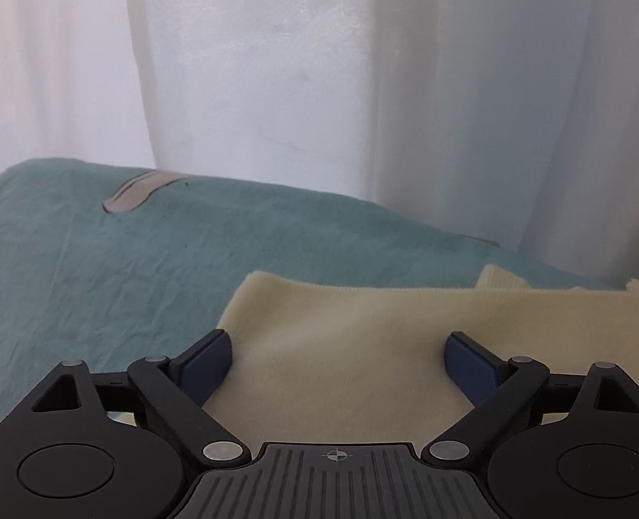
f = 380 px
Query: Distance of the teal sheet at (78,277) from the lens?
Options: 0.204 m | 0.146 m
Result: 0.204 m
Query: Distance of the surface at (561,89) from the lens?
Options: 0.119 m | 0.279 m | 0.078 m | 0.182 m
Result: 0.182 m
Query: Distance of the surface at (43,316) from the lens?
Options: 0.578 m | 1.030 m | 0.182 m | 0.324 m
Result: 0.182 m
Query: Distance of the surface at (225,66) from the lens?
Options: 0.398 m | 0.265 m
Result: 0.265 m
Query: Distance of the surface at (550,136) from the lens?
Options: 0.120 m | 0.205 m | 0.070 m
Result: 0.205 m
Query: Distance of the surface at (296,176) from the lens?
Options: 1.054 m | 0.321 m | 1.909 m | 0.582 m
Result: 0.321 m
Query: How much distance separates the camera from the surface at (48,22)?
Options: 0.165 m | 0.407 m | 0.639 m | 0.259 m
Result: 0.259 m
